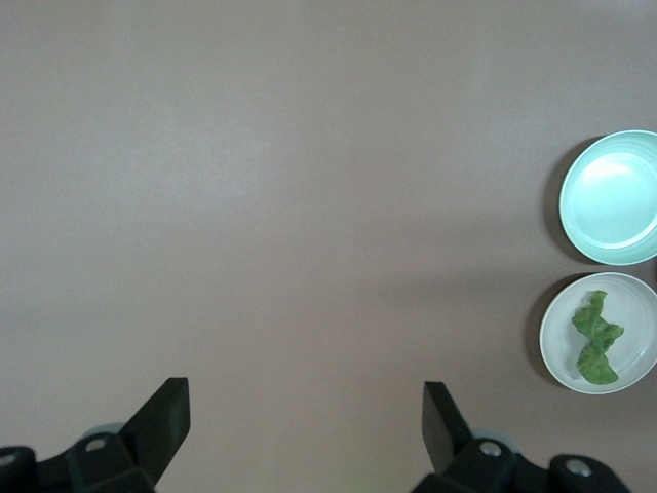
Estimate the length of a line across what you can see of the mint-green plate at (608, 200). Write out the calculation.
Real size ≈ 18.9 cm
Edges: (608, 136), (608, 263)
Size in pixels = 263 - 136 = 127 px
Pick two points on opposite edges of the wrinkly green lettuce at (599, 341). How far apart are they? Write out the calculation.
Real size ≈ 15.0 cm
Edges: (594, 292), (604, 383)
Size in pixels = √((604 - 594)² + (383 - 292)²) = 92 px
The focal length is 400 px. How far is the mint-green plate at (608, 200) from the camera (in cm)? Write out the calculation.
Distance = focal length × real size / size in pixels = 400 × 18.9 / 127 = 59.5 cm
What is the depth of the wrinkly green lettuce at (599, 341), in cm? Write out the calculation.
Distance = focal length × real size / size in pixels = 400 × 15.0 / 92 = 65.2 cm
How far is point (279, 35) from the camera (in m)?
0.568
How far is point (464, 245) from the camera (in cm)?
61.4
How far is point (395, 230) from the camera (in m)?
0.610
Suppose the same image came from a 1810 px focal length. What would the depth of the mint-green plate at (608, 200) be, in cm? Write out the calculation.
Distance = focal length × real size / size in pixels = 1810 × 18.9 / 127 = 269.4 cm
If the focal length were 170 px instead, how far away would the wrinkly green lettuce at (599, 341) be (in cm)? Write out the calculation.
Distance = focal length × real size / size in pixels = 170 × 15.0 / 92 = 27.7 cm
